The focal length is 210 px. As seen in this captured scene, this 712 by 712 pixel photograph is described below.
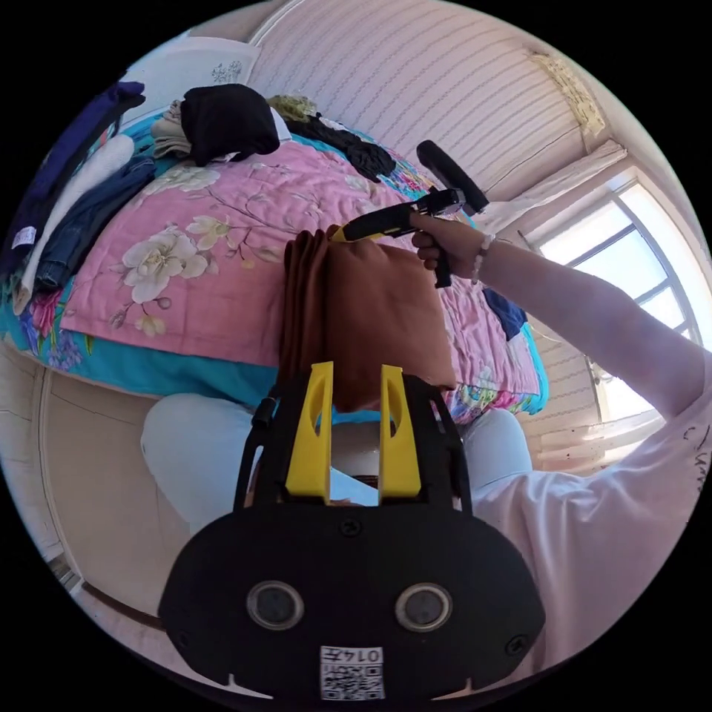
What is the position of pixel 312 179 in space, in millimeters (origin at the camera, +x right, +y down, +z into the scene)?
(-121, -493, 426)

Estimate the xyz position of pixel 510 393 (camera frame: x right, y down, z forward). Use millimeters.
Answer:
(560, 110, 639)

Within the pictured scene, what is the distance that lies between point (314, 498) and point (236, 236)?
36.4cm

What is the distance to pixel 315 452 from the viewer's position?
7.1cm

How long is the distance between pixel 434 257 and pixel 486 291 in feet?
2.377

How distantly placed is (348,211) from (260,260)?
0.312 m

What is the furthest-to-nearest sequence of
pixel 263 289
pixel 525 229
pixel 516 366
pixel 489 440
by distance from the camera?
1. pixel 525 229
2. pixel 516 366
3. pixel 489 440
4. pixel 263 289

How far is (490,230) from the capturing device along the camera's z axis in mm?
1765

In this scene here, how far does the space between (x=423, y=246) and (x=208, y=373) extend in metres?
0.332

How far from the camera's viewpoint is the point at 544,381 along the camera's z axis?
958 mm

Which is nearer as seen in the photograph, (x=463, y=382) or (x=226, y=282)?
(x=226, y=282)

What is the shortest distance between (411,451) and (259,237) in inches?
14.46

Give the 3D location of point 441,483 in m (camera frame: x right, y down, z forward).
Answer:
(0.029, 0.041, 0.061)

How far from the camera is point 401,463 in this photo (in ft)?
0.224

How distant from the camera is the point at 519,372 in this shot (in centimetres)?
72.5

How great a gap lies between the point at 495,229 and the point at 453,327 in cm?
224.1

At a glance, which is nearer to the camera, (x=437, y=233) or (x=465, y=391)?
(x=437, y=233)

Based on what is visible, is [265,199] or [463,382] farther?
[463,382]

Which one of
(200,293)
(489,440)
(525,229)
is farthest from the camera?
(525,229)

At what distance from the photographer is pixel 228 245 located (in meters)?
0.251

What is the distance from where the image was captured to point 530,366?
2.841 feet

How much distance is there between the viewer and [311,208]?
1.221ft

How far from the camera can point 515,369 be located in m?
0.704
